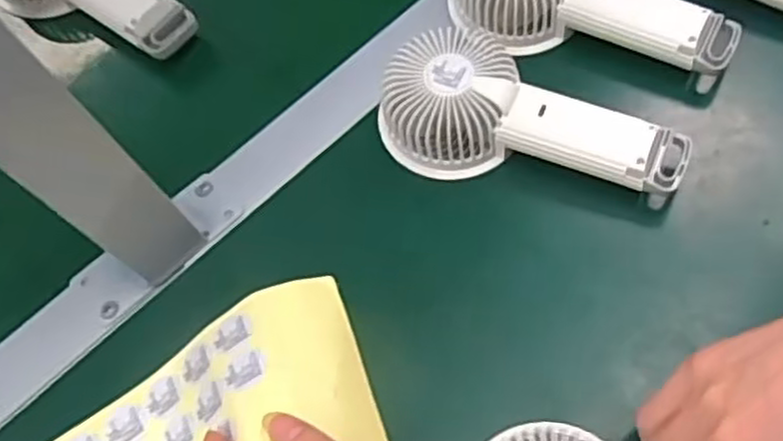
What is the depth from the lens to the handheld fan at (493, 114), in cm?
42.2
